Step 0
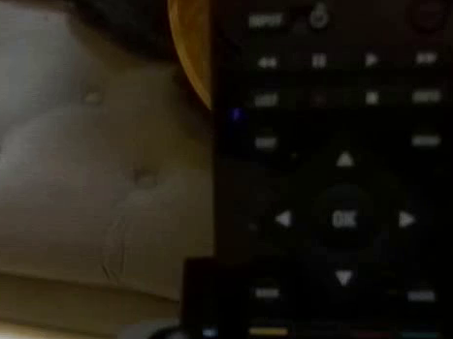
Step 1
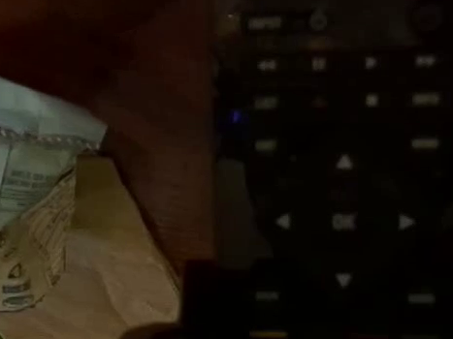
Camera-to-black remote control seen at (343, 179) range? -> About 0.158 meters
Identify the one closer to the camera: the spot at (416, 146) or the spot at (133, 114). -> The spot at (416, 146)
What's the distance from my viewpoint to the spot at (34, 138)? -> About 0.224 meters
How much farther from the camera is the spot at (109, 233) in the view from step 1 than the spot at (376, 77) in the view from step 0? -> 0.179 meters
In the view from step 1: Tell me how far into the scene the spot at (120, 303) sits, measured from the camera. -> About 0.394 meters
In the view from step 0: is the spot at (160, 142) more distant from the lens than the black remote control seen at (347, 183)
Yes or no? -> Yes
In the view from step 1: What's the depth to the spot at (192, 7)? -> About 0.224 meters
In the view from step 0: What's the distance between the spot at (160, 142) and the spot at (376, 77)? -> About 0.573 meters
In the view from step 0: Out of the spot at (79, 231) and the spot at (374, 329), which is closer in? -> The spot at (374, 329)
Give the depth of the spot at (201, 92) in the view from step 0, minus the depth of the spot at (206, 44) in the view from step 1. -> 0.396 meters
